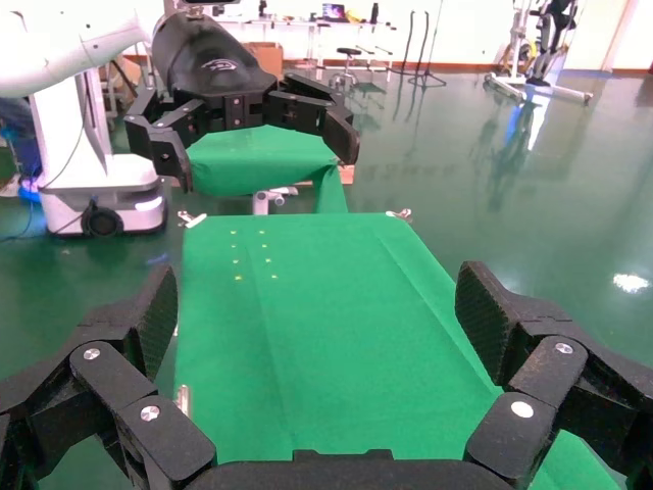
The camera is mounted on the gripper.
Input: i need the depth for pixel (122, 223)
Round it.
Output: about 2.0 m
Input: Determine the distance from pixel (406, 328) to pixel (0, 363). Round it.
Output: about 1.3 m
Input: I'm trying to figure out if pixel (406, 328) or pixel (109, 238) is closer to the camera. Which?
Output: pixel (406, 328)
Input: Tell me how far into the scene pixel (53, 163) sits, measured from the camera. Round it.
Output: about 1.8 m
